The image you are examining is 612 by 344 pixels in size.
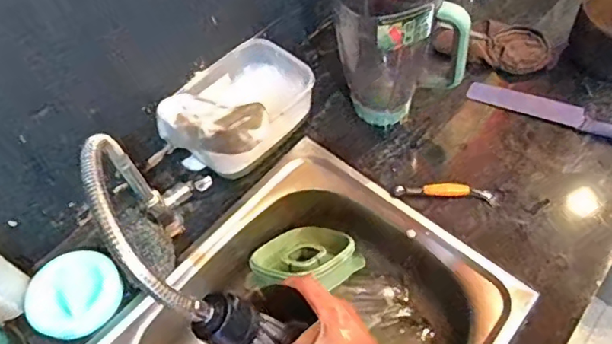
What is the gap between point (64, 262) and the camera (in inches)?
27.42

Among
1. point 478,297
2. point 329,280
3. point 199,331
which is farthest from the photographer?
point 329,280

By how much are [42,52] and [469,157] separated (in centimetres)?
56.8

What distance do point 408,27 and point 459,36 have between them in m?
0.079

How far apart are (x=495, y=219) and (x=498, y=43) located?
34.0 cm

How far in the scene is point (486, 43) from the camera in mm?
884

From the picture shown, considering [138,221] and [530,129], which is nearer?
[138,221]

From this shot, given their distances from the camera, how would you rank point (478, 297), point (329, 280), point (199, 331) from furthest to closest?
point (329, 280)
point (478, 297)
point (199, 331)

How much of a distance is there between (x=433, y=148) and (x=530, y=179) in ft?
0.503

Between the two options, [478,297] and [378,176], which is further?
[378,176]

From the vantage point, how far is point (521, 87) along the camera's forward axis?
2.762 feet

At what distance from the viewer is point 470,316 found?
0.685 m

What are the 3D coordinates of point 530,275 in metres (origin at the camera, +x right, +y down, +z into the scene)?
(0.295, 0.136, 0.674)

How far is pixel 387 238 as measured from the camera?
2.464 ft

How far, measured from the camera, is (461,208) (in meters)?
0.732

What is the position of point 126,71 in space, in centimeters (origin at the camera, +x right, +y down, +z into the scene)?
(-21.4, -12.4, 69.0)

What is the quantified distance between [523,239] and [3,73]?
64.1 cm

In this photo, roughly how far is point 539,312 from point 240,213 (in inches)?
16.51

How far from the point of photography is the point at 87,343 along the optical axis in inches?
27.85

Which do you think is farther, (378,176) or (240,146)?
(378,176)

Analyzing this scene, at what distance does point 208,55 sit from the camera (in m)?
0.784

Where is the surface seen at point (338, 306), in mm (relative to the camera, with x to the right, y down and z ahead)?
(37, 144, 584)

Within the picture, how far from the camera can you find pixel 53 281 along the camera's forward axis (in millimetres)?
694
